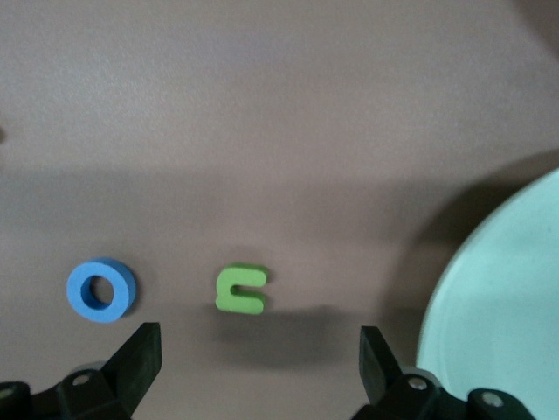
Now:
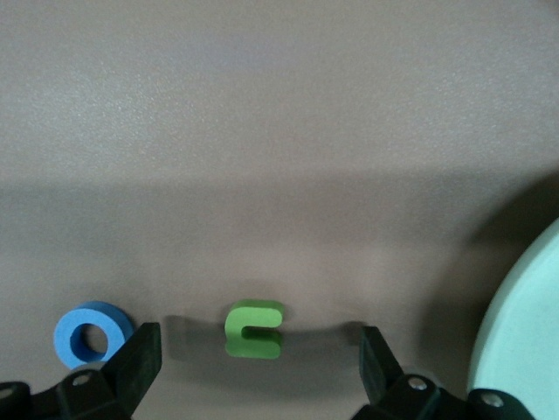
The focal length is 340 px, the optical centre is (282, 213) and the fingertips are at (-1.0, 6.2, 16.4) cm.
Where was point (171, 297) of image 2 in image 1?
[171, 257]
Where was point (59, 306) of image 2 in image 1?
[72, 261]
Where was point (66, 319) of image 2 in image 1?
[78, 271]
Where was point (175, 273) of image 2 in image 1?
[176, 238]
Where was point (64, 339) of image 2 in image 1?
[75, 288]
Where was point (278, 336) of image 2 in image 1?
[262, 295]
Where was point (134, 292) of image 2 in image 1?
[138, 251]
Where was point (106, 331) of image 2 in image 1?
[112, 282]
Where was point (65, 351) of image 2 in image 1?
[76, 298]
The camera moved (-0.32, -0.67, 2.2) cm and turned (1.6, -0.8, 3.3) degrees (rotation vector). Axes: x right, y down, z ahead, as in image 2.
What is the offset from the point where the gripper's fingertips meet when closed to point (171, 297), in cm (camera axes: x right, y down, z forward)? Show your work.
Same point in image 1: (171, 257)
Lens distortion: small
With the camera's turn undone = (171, 257) rotated by (-1.6, 0.8, -3.3) degrees = (179, 273)
Parallax in y = 273 − 297 = -24 px
Pixels from centre = 273 − 213 = 60 px
Depth = (focal length × move down − pixels from centre × move ahead) ÷ parallax = (340 × (-0.67) − 60 × 2.2) ÷ (-24) = (-227.8 − 132) ÷ (-24) = -359.8 ÷ (-24) = 15.0 cm
Right of the camera = (x − centre x) × depth ÷ focal length = (171 − 282) × 15.0 ÷ 340 = -4.9 cm
Down from the camera = (y − centre y) × depth ÷ focal length = (297 − 213) × 15.0 ÷ 340 = 3.7 cm
Offset = (right, down, depth) − fingertips = (-4.9, 3.7, 15.0) − (-1.0, 6.2, 16.4) = (-3.9, -2.5, -1.4) cm
Between the fingers? no
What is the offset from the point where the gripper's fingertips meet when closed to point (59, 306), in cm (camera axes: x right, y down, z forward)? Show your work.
Same point in image 1: (72, 261)
Lens distortion: small
With the camera's turn undone = (72, 261) rotated by (-1.6, 0.8, -3.3) degrees = (81, 282)
Parallax in y = 282 − 306 = -24 px
Pixels from centre = 282 − 213 = 69 px
Depth = (focal length × move down − pixels from centre × move ahead) ÷ parallax = (340 × (-0.67) − 69 × 2.2) ÷ (-24) = (-227.8 − 151.8) ÷ (-24) = -379.6 ÷ (-24) = 15.8 cm
Right of the camera ≈ -10.5 cm
Down from the camera ≈ 4.4 cm
Offset = (right, down, depth) − fingertips = (-10.5, 4.4, 15.8) − (-1.0, 6.2, 16.4) = (-9.5, -1.8, -0.6) cm
Between the fingers? no
